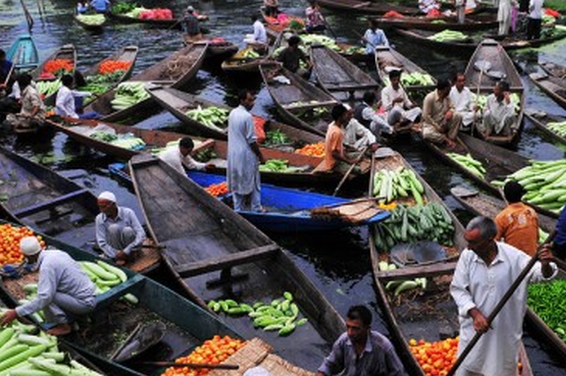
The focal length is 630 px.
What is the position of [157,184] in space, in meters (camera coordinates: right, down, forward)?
(-2.31, -0.06, 12.08)

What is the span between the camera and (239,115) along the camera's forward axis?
1102cm

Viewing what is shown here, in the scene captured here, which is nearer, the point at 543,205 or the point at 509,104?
the point at 543,205

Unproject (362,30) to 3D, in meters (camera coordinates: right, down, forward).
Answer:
(3.75, -7.35, 29.96)

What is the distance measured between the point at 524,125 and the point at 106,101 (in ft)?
38.4

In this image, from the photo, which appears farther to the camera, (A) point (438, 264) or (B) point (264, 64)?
(B) point (264, 64)

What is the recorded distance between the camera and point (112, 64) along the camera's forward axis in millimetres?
21824

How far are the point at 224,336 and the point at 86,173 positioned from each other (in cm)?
913

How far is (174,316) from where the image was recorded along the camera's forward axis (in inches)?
338

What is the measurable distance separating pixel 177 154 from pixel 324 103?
5257 mm

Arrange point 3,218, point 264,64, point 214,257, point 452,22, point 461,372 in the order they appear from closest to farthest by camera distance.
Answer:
1. point 461,372
2. point 214,257
3. point 3,218
4. point 264,64
5. point 452,22

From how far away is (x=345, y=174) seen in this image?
12269 mm

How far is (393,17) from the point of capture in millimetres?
27730

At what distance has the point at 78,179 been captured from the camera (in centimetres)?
1545

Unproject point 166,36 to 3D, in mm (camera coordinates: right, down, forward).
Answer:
(-5362, -7029, 30846)

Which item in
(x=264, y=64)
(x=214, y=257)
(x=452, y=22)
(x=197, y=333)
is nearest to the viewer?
(x=197, y=333)

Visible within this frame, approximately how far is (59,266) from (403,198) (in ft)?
19.8

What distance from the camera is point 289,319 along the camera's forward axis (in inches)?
335

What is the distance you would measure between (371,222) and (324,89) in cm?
879

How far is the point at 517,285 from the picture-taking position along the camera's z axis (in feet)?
18.2

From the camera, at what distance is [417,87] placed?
1823 centimetres

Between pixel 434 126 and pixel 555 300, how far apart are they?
21.9ft

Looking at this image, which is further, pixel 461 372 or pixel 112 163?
pixel 112 163
